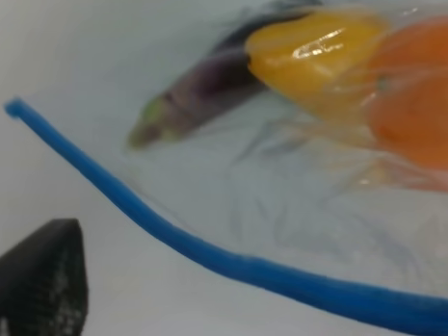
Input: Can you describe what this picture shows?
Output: A blurry close-up of a clear plastic bag with a blue edge, holding yellow, orange and dark purple items that look like toy produce, on a pale surface.
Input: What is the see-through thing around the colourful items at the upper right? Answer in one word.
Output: Bag
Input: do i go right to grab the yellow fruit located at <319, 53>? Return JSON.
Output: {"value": true}
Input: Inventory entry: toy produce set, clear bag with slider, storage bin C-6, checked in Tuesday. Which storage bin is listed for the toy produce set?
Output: Bin C-6
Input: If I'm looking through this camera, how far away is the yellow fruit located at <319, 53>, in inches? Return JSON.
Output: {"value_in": 13.2}
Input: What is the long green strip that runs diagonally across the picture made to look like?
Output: The strip is blue, not green.
